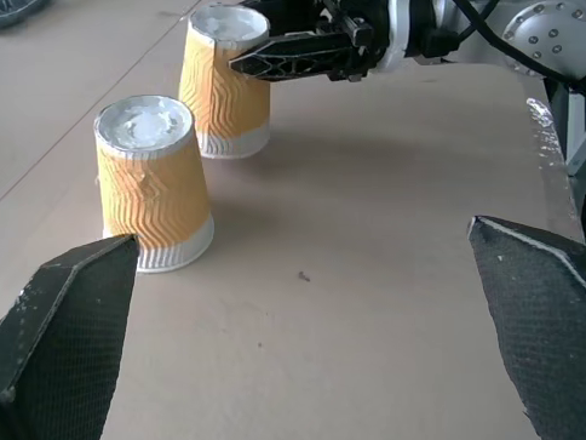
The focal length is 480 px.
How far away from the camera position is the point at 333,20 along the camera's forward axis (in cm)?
31.7

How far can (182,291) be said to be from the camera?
27.5cm

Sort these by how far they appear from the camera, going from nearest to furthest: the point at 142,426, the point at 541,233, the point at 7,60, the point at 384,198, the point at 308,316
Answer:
the point at 541,233
the point at 142,426
the point at 308,316
the point at 384,198
the point at 7,60

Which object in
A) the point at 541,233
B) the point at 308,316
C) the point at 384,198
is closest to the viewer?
the point at 541,233

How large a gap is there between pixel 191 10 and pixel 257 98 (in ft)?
0.937

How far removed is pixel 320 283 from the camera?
0.292 meters

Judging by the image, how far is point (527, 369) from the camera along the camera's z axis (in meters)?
0.084

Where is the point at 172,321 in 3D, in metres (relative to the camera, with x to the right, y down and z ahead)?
(-0.067, 0.056, 0.261)

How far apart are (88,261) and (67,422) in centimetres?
2.5

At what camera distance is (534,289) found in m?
0.081

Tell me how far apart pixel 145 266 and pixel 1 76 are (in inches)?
10.59

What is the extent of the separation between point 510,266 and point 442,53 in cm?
26.7

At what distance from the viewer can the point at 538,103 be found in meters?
0.464

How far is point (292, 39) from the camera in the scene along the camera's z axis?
0.978 ft

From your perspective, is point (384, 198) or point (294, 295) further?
point (384, 198)

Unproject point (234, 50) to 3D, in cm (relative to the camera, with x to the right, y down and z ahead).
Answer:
(-3.7, -10.5, 29.6)

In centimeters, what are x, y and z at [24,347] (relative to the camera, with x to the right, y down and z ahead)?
(-3.5, 1.6, 5.9)

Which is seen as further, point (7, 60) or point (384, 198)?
point (7, 60)

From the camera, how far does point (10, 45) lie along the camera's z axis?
454 millimetres

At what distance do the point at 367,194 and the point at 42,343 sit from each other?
304 millimetres

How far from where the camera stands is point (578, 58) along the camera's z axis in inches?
12.89

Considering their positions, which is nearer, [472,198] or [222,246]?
[222,246]

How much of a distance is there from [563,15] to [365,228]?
18.5cm
